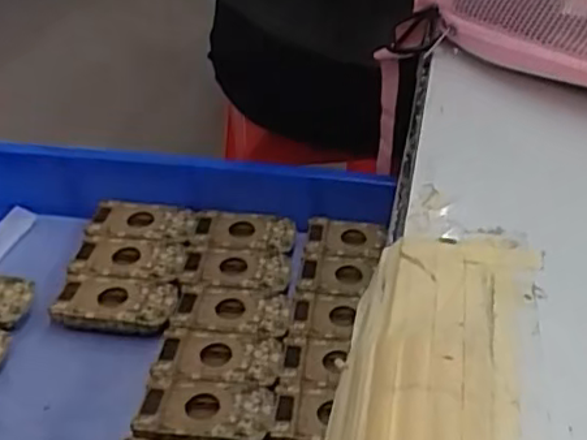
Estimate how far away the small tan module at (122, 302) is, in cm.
63.1
